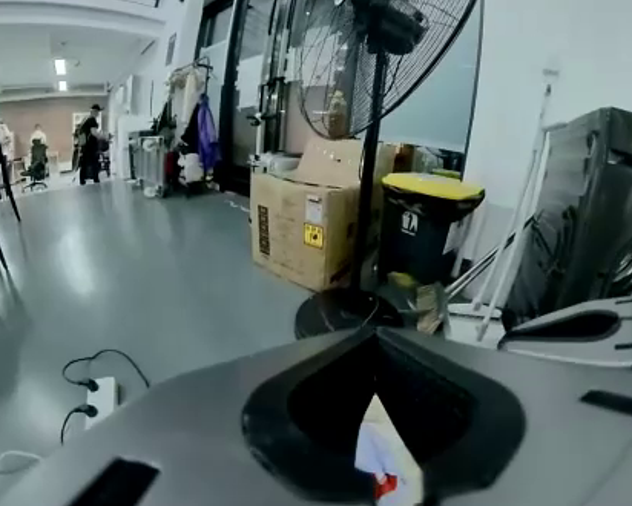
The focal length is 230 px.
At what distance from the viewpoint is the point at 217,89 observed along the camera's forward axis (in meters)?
2.365

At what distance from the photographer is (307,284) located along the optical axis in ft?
3.643

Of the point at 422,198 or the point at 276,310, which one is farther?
the point at 276,310

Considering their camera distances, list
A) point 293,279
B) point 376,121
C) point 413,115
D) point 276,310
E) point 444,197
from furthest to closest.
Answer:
point 413,115 > point 293,279 > point 276,310 > point 444,197 > point 376,121

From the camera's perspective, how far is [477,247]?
1057 mm

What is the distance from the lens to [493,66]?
0.681 m

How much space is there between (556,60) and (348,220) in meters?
1.329

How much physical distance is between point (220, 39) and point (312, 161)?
2.812 meters

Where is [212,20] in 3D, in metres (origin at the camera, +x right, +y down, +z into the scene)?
(-1.725, -3.185, 2.330)

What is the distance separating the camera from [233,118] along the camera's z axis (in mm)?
2435

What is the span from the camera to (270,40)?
1.711 meters

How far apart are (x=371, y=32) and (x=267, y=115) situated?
88.8cm

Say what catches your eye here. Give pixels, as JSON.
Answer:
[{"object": "blue garment", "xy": [385, 473]}]

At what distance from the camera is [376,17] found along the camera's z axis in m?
0.399

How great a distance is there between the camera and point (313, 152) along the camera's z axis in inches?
51.45

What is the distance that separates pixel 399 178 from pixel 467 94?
2.915 ft

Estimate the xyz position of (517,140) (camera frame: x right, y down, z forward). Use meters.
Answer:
(0.958, -0.526, 0.761)

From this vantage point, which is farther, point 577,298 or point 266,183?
point 266,183
